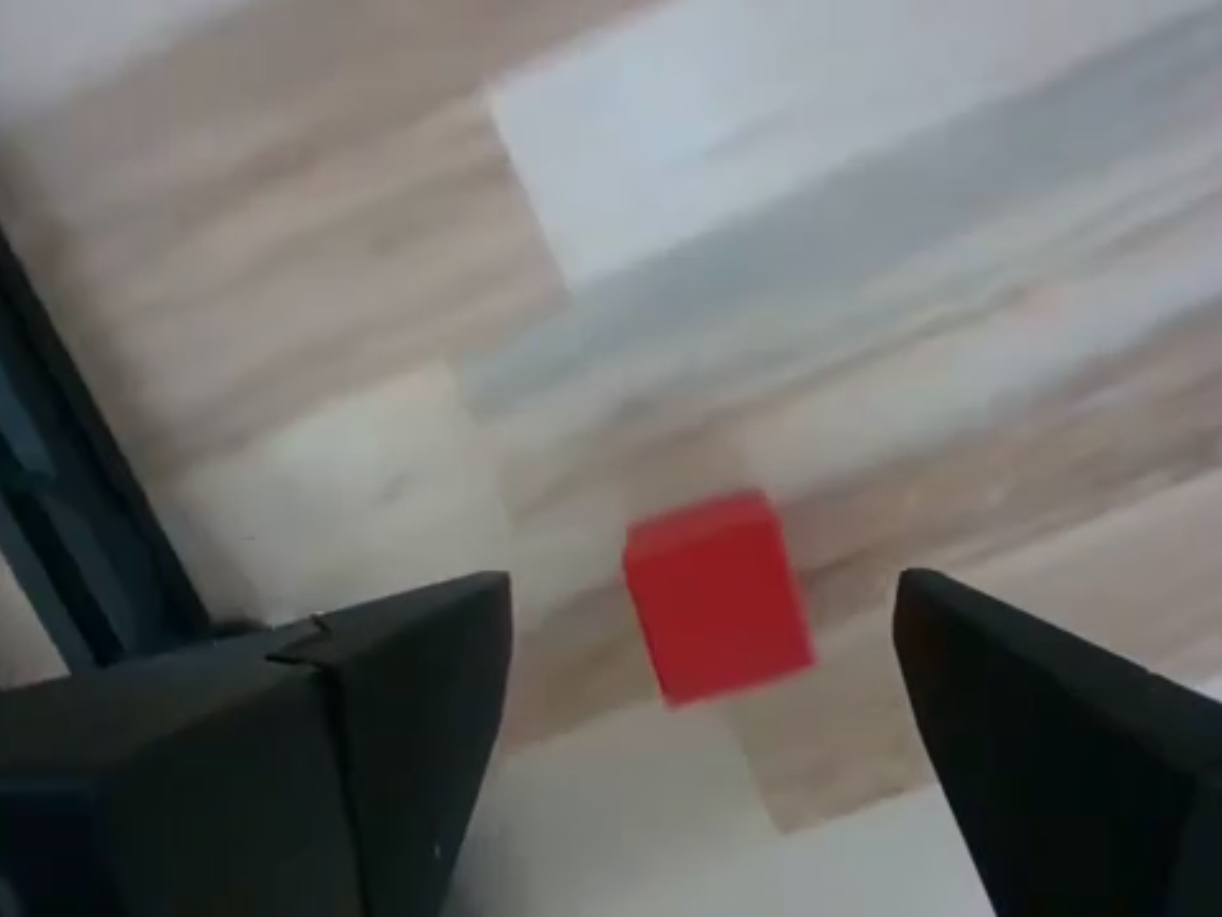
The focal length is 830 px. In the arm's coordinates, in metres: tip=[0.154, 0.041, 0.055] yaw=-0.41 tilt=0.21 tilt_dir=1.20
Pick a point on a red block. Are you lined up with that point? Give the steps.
Red block: pixel (709, 569)
Spot straight below the gripper: (684, 529)
Gap right in the image ≈ 0.004 m
Gap up in the image ≈ -0.007 m
Image right, in the arm's axes = (cos(yaw), sin(yaw)) = (cos(-0.41), sin(-0.41)) = (0.917, -0.399)
Image up, in the arm's axes = (-sin(yaw), cos(yaw)) = (0.399, 0.917)
Move = gap right × image right + gap up × image up = 0.004 × (0.917, -0.399) + (-0.007) × (0.399, 0.917) = (0.001, -0.008) m
New position = tip + move = (0.154, 0.041) + (0.001, -0.008) = (0.155, 0.033) m
Length of the move = √(0.001² + (-0.008)²) = 0.008 m
Lined up (within 0.02 m)? 0.008 < 0.02, so yes
